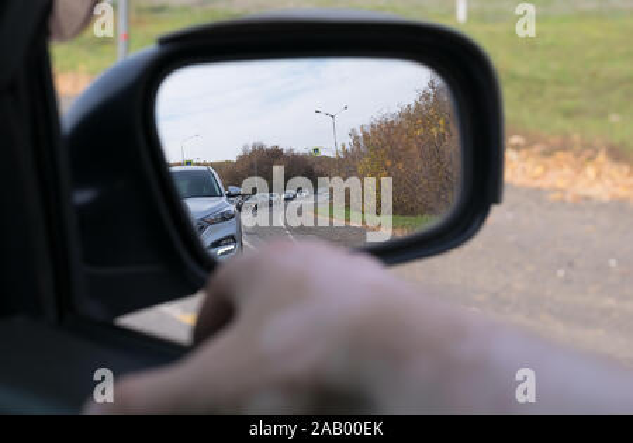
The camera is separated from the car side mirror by 61 centimeters.
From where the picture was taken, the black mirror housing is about 62 centimeters away.
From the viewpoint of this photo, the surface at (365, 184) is 64 centimeters away.
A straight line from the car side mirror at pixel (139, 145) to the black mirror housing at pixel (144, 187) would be 2 centimeters long.
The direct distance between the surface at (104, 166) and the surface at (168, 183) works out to 4 centimeters.
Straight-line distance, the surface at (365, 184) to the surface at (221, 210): 8 centimeters.
